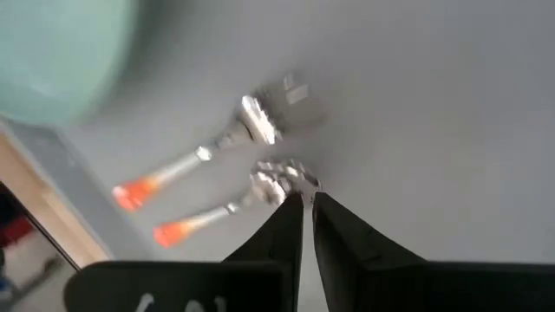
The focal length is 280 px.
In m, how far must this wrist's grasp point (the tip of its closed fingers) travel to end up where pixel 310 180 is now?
0.045

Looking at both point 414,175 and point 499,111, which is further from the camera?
point 414,175

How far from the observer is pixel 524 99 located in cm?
10.5

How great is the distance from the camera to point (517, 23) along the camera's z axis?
9.7 centimetres

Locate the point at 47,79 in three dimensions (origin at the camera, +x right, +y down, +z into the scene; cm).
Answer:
(-15.7, -5.3, 18.6)

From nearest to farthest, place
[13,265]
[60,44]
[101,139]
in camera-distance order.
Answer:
[60,44] → [101,139] → [13,265]

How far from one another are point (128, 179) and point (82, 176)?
1.97 inches

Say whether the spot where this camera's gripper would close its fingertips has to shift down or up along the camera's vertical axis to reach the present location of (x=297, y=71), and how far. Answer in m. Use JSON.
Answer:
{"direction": "up", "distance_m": 0.060}

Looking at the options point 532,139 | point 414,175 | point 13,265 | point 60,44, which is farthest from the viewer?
point 13,265

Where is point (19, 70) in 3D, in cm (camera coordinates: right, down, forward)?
(-18.4, -6.2, 19.6)

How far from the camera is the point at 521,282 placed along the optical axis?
0.034 metres

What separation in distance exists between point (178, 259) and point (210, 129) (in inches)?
5.45

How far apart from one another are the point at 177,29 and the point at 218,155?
0.242 feet

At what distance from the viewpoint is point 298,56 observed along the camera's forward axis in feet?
0.428

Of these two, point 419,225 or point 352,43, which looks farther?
point 419,225

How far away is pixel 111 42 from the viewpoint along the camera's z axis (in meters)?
0.147

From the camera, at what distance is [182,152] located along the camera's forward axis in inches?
7.30

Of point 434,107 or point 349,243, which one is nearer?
point 349,243

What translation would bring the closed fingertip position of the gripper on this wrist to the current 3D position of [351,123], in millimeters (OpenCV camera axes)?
(23, -35, 26)

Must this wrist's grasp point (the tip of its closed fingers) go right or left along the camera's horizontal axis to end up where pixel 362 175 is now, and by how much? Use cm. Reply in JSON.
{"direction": "right", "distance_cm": 3.1}

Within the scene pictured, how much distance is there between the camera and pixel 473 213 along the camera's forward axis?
131mm

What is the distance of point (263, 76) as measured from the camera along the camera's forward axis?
14.1 cm

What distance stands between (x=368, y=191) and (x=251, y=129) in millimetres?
71

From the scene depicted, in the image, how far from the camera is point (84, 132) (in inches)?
8.51

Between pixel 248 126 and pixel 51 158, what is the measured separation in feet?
0.602

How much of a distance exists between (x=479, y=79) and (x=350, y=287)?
95 millimetres

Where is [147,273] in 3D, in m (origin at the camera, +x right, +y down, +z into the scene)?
(-0.016, 0.014, 0.034)
